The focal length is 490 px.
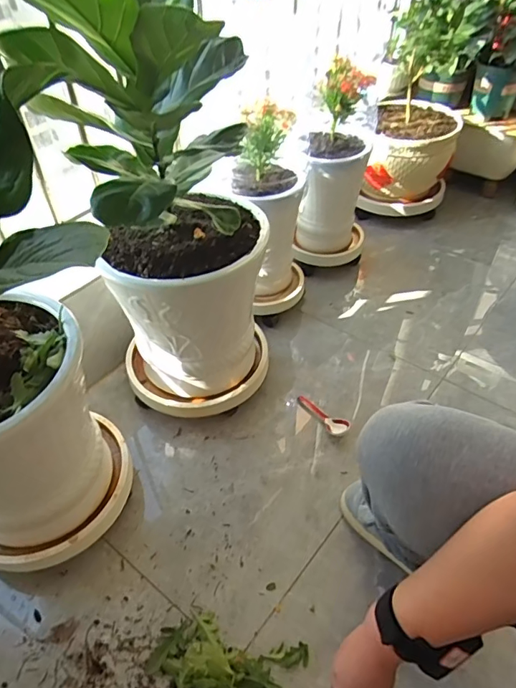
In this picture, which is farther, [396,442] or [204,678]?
[204,678]

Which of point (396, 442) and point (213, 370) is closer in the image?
point (396, 442)

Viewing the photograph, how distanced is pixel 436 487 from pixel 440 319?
0.965 meters

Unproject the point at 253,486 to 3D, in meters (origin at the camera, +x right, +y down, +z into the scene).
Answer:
(-0.011, 0.305, 1.013)

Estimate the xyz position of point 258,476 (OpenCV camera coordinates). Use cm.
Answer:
(0.0, 28.8, 103.0)

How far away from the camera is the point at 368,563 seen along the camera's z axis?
914 mm

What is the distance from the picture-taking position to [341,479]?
100.8 cm

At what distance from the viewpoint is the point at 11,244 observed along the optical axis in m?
0.539

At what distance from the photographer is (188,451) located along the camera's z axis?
108.5cm

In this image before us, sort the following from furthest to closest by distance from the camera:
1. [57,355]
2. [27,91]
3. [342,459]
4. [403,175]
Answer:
[403,175] > [342,459] > [57,355] > [27,91]

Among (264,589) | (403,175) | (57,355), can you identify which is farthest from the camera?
(403,175)

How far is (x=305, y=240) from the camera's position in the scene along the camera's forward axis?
4.796 feet

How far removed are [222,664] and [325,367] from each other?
71.9 cm

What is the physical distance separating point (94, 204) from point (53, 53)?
20.6cm

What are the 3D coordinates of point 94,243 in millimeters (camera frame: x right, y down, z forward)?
(-154, -93, 456)

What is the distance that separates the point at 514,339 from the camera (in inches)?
50.24

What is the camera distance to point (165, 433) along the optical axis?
44.35 inches

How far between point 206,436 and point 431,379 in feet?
1.839

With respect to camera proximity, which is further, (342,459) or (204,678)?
(342,459)

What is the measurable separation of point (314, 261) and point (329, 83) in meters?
0.459

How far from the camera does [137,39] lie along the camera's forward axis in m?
0.694

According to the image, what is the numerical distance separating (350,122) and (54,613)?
1.285 meters

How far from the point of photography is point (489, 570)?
1.320 feet
